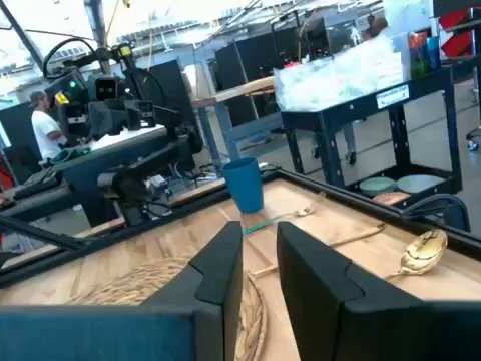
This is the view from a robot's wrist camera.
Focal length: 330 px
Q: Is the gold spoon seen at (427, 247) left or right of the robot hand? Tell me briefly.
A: Measured against the claw, the gold spoon seen at (427, 247) lies right.
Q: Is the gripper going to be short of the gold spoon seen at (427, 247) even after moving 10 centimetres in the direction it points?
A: Yes.
